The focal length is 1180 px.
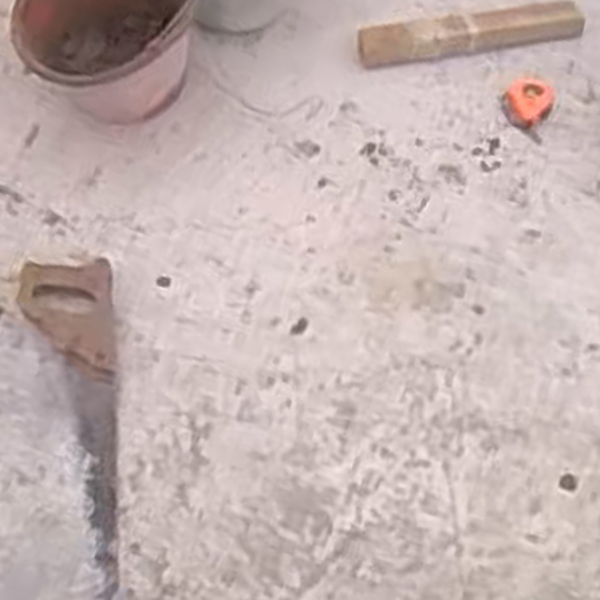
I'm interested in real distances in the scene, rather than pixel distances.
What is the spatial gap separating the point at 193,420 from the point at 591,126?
2.177ft

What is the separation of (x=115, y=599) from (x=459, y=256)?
22.75 inches

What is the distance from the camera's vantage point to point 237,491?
1.354 metres

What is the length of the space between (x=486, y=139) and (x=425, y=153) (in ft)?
0.285

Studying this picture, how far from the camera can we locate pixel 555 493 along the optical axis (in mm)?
1342

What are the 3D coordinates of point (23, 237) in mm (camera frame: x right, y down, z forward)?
(-346, -80, 1495)

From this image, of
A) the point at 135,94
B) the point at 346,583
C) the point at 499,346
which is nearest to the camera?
the point at 346,583

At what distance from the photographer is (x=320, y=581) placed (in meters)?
1.297

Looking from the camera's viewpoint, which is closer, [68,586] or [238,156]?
[68,586]

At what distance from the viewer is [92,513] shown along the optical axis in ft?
4.402

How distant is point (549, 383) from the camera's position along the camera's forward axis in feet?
4.632

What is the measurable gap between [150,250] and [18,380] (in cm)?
22.5

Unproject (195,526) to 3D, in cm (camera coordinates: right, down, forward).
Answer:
(-11.4, 24.8, 133.8)

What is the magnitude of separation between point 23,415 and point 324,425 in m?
0.347

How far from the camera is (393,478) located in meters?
1.357

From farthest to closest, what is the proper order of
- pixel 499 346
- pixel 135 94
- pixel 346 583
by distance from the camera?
pixel 135 94 > pixel 499 346 > pixel 346 583

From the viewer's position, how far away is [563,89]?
5.214ft

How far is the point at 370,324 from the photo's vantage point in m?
1.450

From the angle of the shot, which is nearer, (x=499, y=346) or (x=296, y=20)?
(x=499, y=346)

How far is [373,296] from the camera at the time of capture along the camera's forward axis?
57.75 inches

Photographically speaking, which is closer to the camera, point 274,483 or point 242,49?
point 274,483

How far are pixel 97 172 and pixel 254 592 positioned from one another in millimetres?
579

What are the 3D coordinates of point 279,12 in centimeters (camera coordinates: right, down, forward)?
(-2.9, -39.3, 159.0)
